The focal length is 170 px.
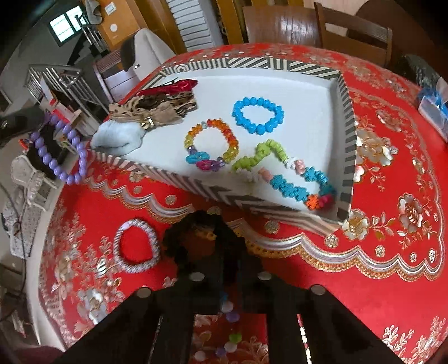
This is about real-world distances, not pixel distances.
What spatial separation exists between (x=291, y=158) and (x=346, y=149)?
5.2cm

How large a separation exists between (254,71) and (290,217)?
0.242 metres

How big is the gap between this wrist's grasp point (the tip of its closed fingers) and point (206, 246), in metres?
0.018

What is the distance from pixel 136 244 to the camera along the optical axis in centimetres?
14.9

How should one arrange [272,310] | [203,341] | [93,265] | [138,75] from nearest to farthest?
[272,310] < [203,341] < [93,265] < [138,75]

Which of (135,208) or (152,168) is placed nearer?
(152,168)

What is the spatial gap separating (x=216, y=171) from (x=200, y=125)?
0.071 metres

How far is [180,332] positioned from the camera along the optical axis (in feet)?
0.153

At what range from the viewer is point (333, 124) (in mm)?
156

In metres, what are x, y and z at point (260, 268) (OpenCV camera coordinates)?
(0.018, 0.037, 0.086)

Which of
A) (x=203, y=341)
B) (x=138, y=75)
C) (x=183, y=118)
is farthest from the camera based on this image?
(x=138, y=75)

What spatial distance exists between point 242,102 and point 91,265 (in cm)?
27.6

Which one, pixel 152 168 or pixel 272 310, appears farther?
pixel 152 168

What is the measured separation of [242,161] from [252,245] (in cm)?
7.2

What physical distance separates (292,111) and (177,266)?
0.202 m

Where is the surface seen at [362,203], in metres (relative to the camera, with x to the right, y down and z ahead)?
(0.122, 0.005, 0.118)

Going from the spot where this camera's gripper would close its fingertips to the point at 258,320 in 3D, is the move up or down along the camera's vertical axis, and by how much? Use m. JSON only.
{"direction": "down", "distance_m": 0.053}

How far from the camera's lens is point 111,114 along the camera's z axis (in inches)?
7.18

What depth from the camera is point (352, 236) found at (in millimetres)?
110

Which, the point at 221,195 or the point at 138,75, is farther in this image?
the point at 138,75

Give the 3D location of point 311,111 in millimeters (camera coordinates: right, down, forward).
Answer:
(103, -106, 171)

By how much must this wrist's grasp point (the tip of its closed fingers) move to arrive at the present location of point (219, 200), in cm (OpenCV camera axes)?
(-0.7, -3.5, 1.5)

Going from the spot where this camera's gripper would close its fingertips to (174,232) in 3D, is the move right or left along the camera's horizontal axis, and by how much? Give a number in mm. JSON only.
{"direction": "left", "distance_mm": 44}

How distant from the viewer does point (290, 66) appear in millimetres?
185

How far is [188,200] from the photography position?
15.7 cm

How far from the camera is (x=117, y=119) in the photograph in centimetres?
18.9

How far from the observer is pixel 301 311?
6.2 cm
